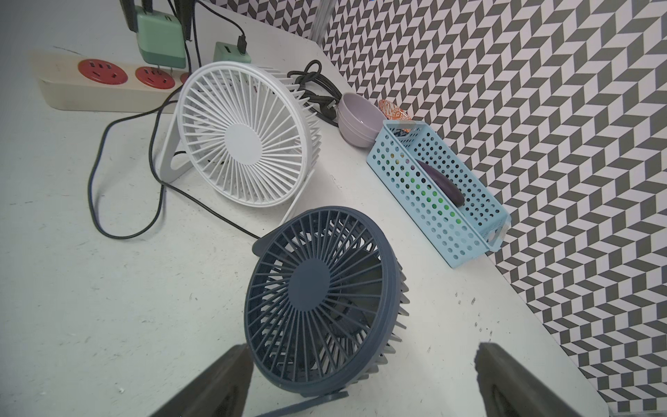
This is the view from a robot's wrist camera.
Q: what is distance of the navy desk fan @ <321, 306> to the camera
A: Roughly 15.3 centimeters.
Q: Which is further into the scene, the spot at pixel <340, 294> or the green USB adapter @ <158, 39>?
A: The green USB adapter @ <158, 39>.
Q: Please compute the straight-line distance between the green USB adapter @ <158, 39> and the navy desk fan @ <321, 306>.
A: Roughly 33.2 centimeters.
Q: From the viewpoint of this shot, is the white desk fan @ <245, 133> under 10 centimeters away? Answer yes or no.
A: No.
